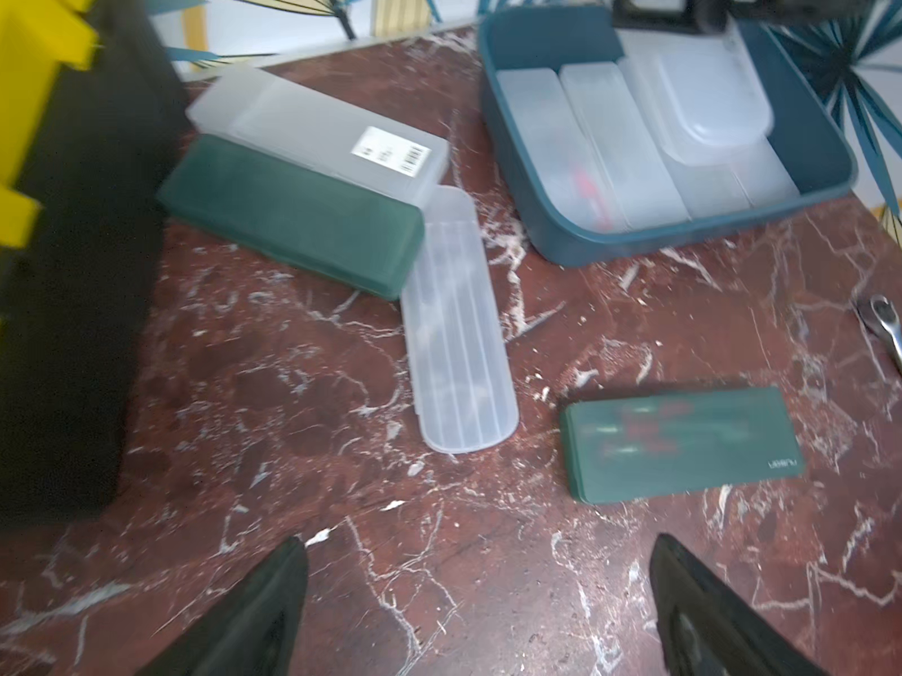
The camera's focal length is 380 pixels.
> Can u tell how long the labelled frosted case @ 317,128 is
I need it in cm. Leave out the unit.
21.9
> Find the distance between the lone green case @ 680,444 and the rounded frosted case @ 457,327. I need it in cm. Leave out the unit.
19.8
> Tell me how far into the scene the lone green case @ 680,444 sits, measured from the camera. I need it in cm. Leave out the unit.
30.1
